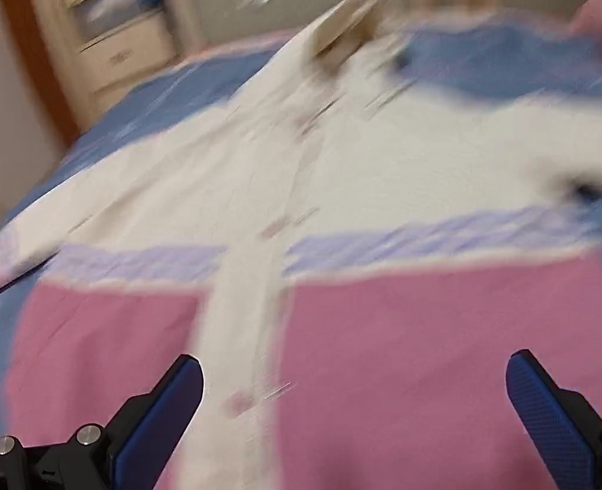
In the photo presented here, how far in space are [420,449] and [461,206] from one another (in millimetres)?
198

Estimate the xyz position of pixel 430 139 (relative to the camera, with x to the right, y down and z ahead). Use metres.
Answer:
(0.141, -0.119, 0.373)

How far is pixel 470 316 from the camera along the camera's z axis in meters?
0.219

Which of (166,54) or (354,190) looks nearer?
(354,190)

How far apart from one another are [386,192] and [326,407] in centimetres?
20.3

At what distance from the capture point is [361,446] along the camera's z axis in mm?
190

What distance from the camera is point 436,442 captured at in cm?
17.8

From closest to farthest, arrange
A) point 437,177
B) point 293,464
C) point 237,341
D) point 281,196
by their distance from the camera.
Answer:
point 293,464, point 237,341, point 437,177, point 281,196

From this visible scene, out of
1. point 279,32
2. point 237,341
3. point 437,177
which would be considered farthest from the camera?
point 279,32

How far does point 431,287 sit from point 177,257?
0.228 meters

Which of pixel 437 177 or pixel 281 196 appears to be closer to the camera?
pixel 437 177

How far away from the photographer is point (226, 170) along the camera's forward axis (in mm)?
436

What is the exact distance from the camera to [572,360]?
0.175 metres

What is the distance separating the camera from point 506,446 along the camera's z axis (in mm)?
161

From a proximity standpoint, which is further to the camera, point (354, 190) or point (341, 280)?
point (354, 190)

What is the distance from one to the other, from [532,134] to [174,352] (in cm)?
40.9

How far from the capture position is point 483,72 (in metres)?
0.559

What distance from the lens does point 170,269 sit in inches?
12.65

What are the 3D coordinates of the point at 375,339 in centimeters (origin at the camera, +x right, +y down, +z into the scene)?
(4.9, 6.3, 23.3)

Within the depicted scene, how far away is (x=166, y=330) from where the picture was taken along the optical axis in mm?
272

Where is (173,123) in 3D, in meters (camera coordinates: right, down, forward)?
(-0.241, -0.221, 0.613)

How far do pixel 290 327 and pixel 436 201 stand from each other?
0.540ft

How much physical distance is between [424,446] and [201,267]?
0.232 m
